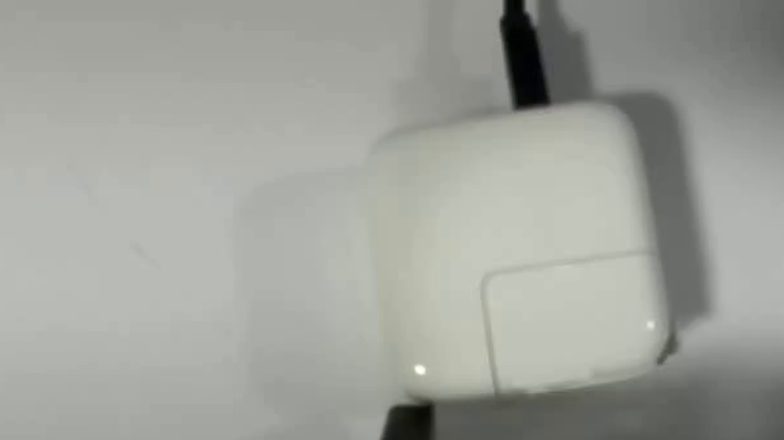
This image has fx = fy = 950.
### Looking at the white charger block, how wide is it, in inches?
1.7 inches.

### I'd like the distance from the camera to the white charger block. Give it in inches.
5.9 inches.

